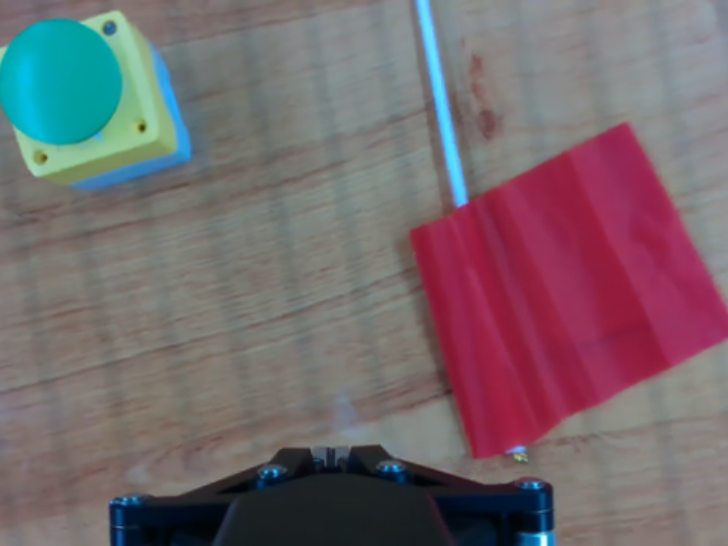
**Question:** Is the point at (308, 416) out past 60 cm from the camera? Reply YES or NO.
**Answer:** NO.

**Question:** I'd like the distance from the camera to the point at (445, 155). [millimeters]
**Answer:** 412 mm.

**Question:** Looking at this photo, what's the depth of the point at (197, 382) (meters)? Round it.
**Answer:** 0.41 m.

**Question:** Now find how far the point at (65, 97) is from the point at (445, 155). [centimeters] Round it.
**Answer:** 21 cm.

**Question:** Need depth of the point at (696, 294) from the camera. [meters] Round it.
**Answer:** 0.41 m.

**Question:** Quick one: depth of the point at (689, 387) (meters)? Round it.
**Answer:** 0.41 m.

